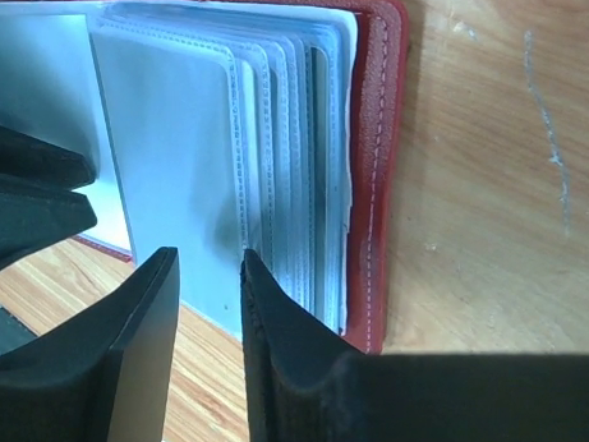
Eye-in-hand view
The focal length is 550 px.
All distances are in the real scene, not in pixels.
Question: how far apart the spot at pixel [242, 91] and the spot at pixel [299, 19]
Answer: 20 mm

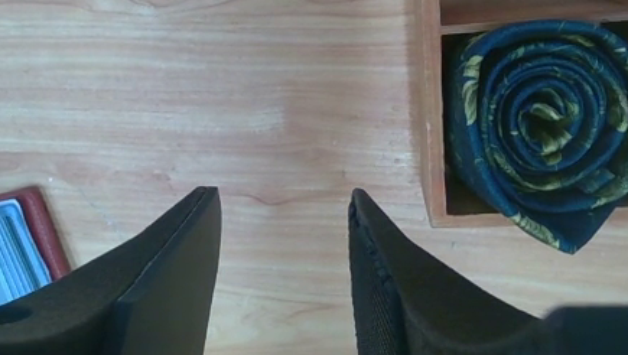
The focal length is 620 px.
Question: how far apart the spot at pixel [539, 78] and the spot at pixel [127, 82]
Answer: 200 mm

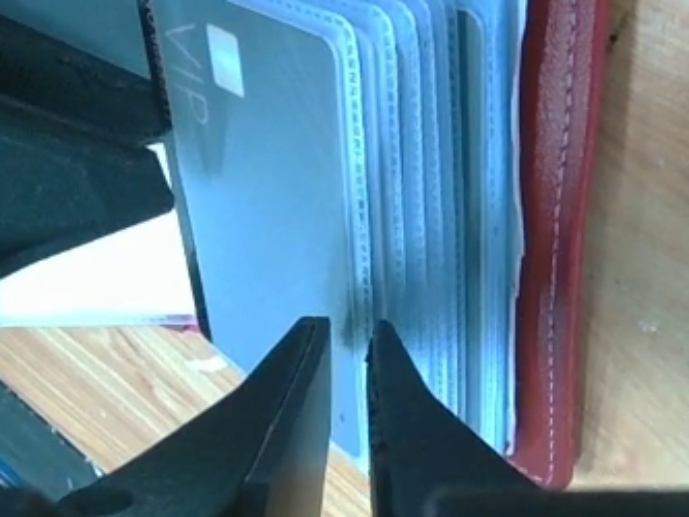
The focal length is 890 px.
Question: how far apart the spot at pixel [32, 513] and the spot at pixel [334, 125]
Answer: 97 mm

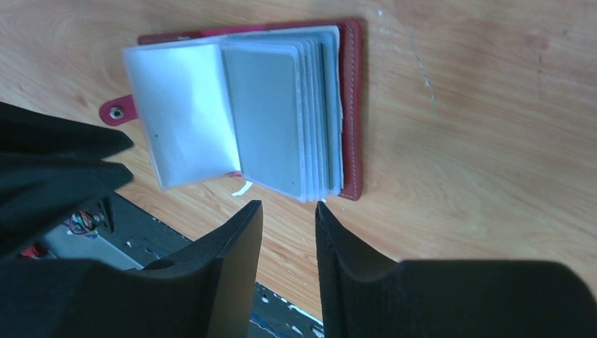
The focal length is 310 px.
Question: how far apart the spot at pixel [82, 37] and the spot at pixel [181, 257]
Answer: 280 mm

